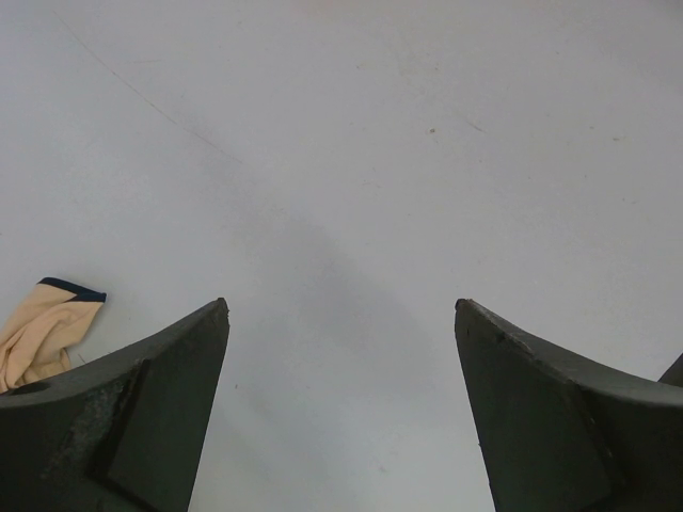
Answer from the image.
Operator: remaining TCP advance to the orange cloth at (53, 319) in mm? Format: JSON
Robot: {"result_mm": 79}
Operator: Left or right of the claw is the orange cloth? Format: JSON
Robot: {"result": "left"}
